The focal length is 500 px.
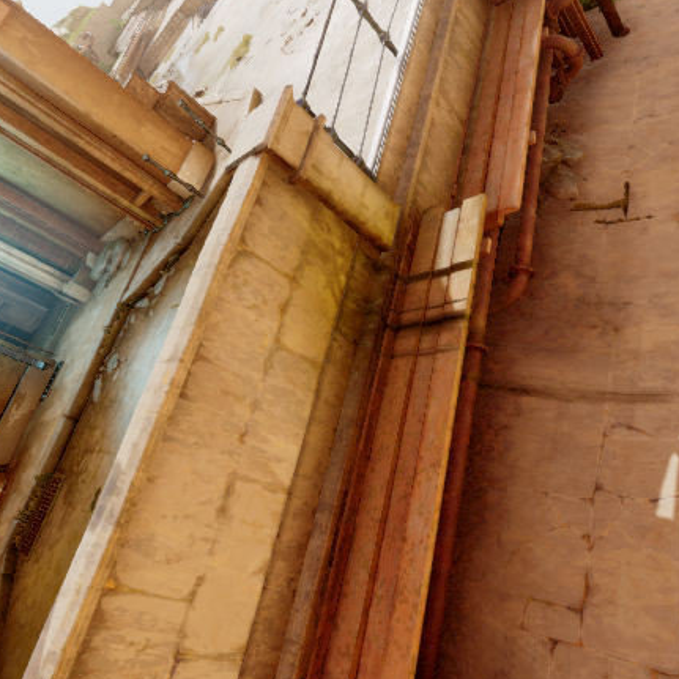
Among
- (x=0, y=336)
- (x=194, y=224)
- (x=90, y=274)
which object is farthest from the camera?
(x=0, y=336)

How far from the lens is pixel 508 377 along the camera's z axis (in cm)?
498

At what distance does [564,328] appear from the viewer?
516 cm

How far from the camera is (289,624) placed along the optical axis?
11.1ft

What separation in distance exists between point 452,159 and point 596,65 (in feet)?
12.1

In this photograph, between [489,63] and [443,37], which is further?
[489,63]

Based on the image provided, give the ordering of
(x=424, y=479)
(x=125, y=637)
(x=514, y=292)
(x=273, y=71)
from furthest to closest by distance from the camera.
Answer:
(x=273, y=71) > (x=514, y=292) > (x=424, y=479) > (x=125, y=637)

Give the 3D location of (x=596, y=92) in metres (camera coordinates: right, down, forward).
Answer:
(3.48, -3.38, 7.00)

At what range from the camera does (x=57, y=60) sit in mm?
6560

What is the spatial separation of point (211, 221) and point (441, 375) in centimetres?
483

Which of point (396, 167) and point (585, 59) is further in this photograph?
point (585, 59)

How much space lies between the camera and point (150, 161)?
22.4ft

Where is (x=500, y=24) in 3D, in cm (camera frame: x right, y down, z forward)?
(196, -387, 623)

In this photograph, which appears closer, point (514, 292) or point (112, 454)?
point (514, 292)

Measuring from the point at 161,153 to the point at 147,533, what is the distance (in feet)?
20.8

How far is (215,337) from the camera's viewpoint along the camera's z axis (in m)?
3.25

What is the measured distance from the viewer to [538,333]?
5.20 m

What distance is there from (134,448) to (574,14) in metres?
7.78

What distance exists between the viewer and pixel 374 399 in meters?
4.05

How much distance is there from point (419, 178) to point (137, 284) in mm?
4940

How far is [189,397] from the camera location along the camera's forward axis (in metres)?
3.08

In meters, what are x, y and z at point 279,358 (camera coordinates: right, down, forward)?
(-0.44, 0.13, 3.61)

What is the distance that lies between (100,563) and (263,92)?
7.90 m
